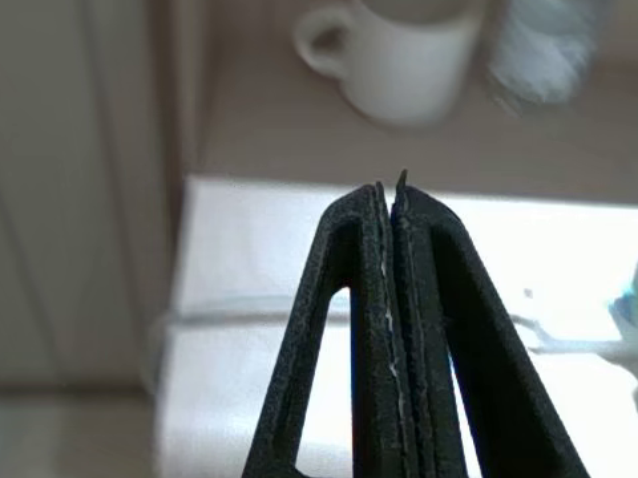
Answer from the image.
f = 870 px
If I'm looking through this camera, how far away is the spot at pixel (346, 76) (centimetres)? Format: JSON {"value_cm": 65.6}
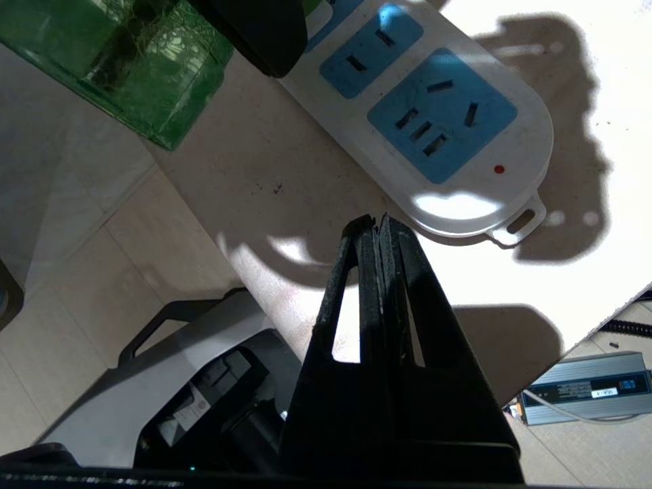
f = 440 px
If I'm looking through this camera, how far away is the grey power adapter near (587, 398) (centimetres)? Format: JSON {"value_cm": 77.4}
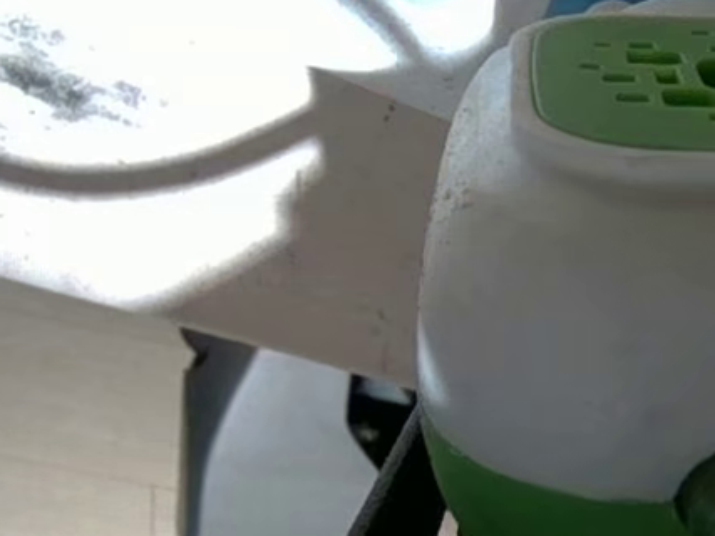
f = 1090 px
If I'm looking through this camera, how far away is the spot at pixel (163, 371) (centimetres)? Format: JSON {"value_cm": 123.1}
